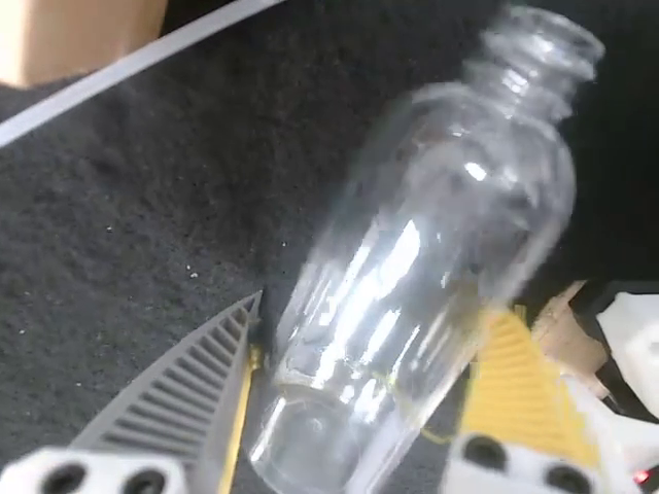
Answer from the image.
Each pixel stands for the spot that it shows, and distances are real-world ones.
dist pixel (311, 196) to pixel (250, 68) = 3.6 centimetres
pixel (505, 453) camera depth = 7.7 centimetres
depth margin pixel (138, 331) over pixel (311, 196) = 2.5 centimetres
